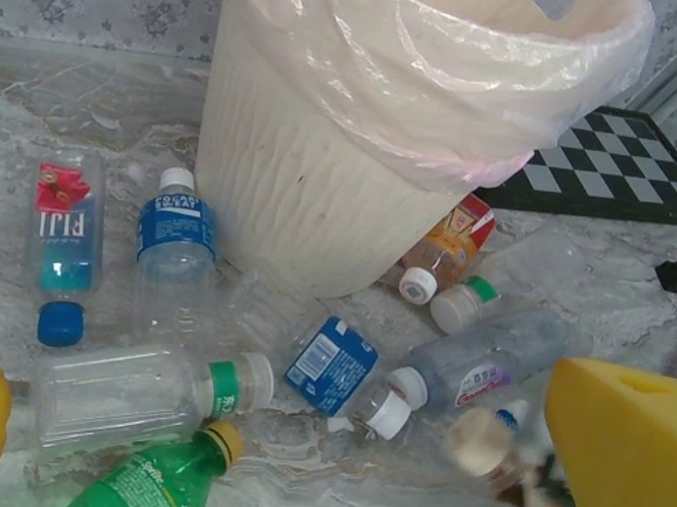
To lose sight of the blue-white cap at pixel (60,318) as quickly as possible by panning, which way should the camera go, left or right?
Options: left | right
right
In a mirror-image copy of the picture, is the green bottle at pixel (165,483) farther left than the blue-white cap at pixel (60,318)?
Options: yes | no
yes
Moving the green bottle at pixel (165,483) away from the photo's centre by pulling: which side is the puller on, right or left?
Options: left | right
left
